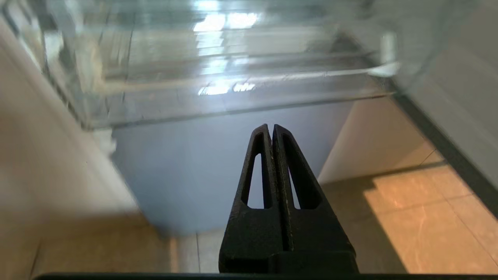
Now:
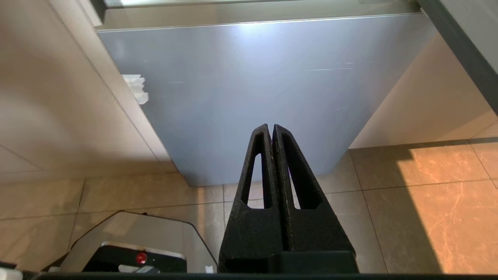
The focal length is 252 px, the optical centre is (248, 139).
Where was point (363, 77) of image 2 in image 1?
[317, 114]
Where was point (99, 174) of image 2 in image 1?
[57, 235]
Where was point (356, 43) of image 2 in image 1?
[307, 86]
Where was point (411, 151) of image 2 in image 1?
[374, 180]
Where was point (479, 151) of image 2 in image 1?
[431, 175]
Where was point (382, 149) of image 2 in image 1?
[347, 181]
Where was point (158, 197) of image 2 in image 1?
[126, 255]
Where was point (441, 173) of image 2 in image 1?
[403, 199]
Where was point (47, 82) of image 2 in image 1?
[5, 138]
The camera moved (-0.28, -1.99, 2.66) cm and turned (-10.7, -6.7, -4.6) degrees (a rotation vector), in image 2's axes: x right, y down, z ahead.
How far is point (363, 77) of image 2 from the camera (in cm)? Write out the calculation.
In image 1: (317, 114)
Lens distortion: small
Corrected for the turn = (317, 114) rotated by (10.7, 6.7, 4.6) degrees = (357, 70)
Shift in y = 70 - 77 = -7 px, too small to triangulate
Depth ~ 58.3 cm
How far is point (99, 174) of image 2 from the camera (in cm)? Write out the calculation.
In image 1: (57, 235)
Lens distortion: small
Corrected for the turn = (57, 235) rotated by (10.7, 6.7, 4.6) degrees = (102, 167)
Shift in y = 167 - 174 = -7 px, too small to triangulate
Depth ~ 104.9 cm
